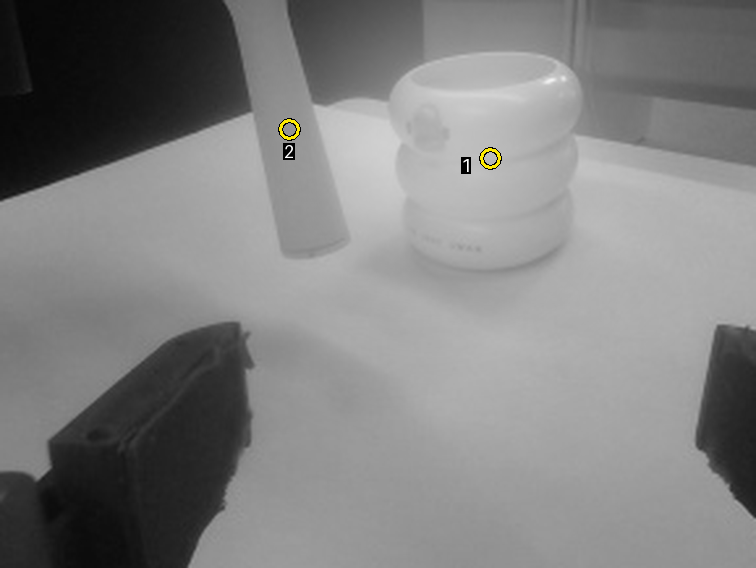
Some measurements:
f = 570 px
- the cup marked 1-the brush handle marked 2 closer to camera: the brush handle
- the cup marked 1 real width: 10 cm
